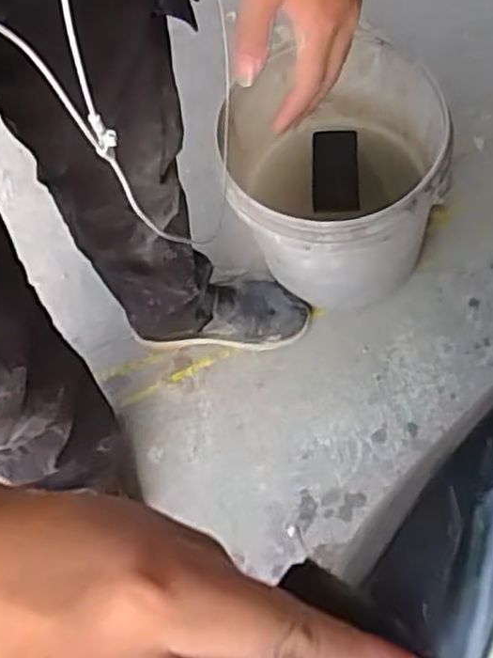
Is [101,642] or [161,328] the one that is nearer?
[101,642]

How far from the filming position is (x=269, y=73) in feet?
3.119

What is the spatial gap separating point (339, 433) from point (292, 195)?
1.133 feet

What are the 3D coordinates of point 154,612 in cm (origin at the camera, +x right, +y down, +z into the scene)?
(-2.2, 7.1, 20.9)

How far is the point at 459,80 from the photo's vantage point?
1.154m

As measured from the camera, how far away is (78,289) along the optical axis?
1.155m

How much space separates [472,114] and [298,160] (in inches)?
14.16

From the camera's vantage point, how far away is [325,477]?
102.8cm

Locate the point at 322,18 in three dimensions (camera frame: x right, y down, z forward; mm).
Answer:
(45, -187, 391)

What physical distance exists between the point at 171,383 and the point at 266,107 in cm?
42.8

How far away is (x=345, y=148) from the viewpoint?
101.2 centimetres

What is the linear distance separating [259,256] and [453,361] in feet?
1.109

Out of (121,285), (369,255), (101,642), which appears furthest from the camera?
(121,285)

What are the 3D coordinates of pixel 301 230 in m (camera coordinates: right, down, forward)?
(0.066, -0.117, 0.807)

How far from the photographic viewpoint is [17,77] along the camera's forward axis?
590mm

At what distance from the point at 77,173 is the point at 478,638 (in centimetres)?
64.5

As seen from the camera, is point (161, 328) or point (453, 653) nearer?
point (453, 653)

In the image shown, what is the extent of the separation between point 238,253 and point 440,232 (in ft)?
1.092

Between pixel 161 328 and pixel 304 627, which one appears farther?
pixel 161 328

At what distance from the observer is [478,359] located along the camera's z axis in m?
1.027

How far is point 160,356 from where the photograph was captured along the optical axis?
43.35 inches

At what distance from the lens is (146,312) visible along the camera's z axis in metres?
0.992

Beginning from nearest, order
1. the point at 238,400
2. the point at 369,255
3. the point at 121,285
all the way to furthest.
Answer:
the point at 369,255, the point at 121,285, the point at 238,400
